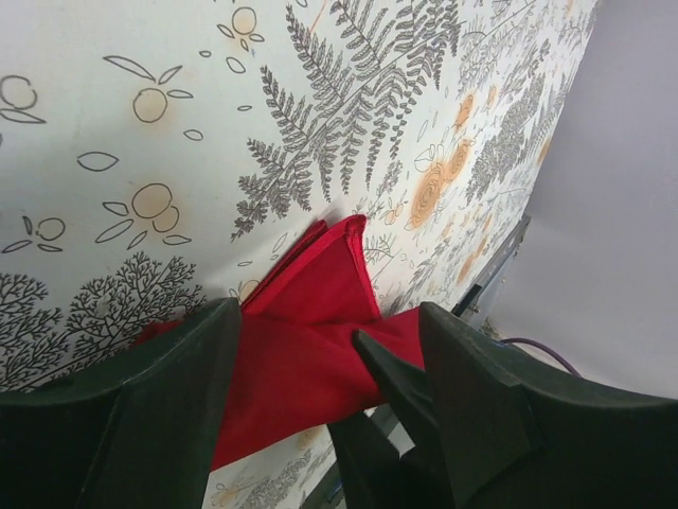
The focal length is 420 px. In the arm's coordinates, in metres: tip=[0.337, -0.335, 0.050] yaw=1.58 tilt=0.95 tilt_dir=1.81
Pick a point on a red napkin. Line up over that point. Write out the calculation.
Red napkin: pixel (300, 379)
Where the gripper would land: (266, 275)
Offset right in the image ≈ -0.008 m, after correcting for the viewing angle (in raw pixels, the point is right of the landing spot)
Offset up in the image ≈ -0.041 m
Image right, in the arm's axes = (cos(yaw), sin(yaw)) = (cos(1.58), sin(1.58)) = (-0.009, 1.000)
Image up, in the arm's axes = (-sin(yaw), cos(yaw)) = (-1.000, -0.009)
Move = offset right · image right + offset up · image up = -0.008 · (-0.009, 1.000) + (-0.041) · (-1.000, -0.009) = (0.041, -0.008) m
Goal = tip + move = (0.337, -0.335) + (0.041, -0.008) = (0.378, -0.343) m
Distance to move = √(0.041² + (-0.008)²) = 0.042 m
Already lined up (within 0.02 m)? 0.042 ≥ 0.02, so no
